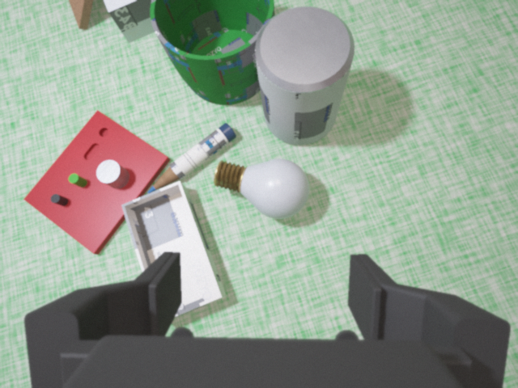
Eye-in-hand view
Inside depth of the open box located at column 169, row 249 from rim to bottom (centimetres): 2.3
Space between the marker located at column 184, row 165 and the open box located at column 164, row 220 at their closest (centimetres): 0.6
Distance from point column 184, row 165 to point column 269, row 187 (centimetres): 9.7
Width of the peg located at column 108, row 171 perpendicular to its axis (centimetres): 2.3
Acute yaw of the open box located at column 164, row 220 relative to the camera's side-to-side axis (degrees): 68
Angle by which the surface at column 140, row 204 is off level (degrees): 87
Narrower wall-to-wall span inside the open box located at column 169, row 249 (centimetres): 5.4
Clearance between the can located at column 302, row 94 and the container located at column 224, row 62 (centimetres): 0.6
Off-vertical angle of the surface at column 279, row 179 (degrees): 86
